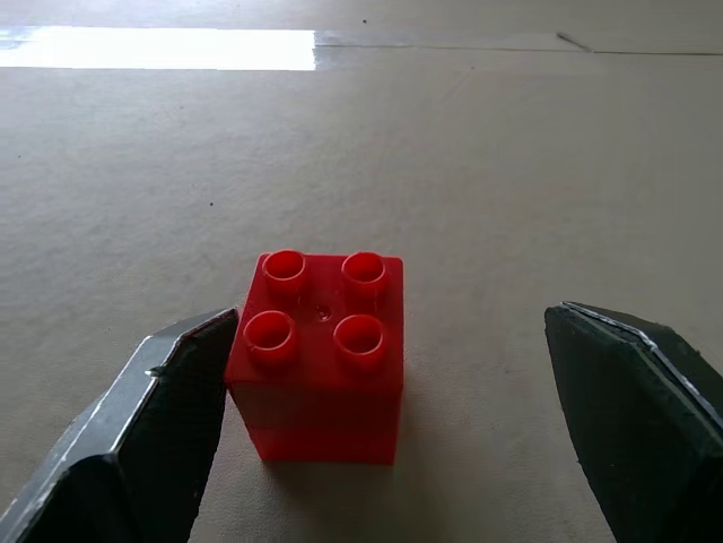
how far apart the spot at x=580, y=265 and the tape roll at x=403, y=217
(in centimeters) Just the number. not in frame
So which is further, the spot at x=400, y=209 or the red cube? spot at x=400, y=209
